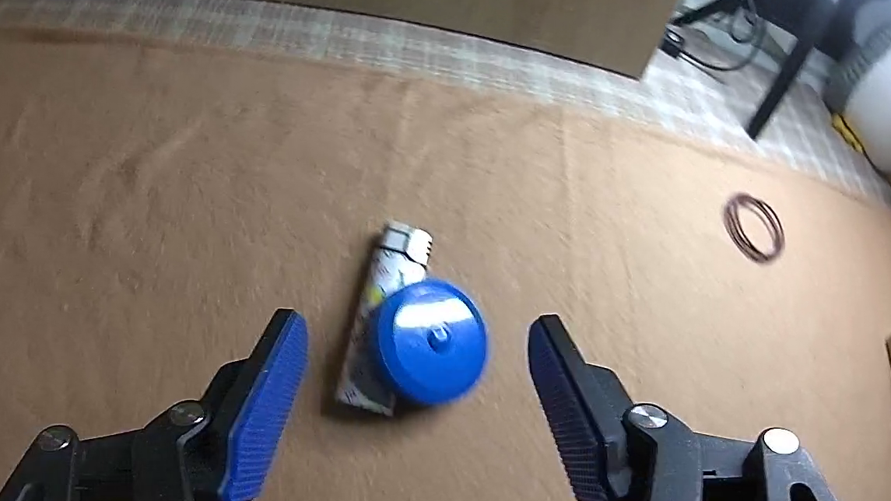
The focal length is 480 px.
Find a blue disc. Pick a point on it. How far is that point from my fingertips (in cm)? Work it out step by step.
Where the fingertips would meet: at (417, 318), depth: about 13.1 cm
Blue disc: at (429, 331), depth: about 17.4 cm
Forward = object depth - fingertip depth = 17.4 - 13.1 = 4.3 cm
Right of the fingertips: about 0.5 cm
Down from the fingertips: about 1.7 cm
Distance = sqrt(forward^2 + right^2 + down^2) = sqrt(4.3^2 + 0.5^2 + 1.7^2) = 4.7 cm
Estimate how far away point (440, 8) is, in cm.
29.3
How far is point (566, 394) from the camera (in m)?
0.084
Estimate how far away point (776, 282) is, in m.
0.242
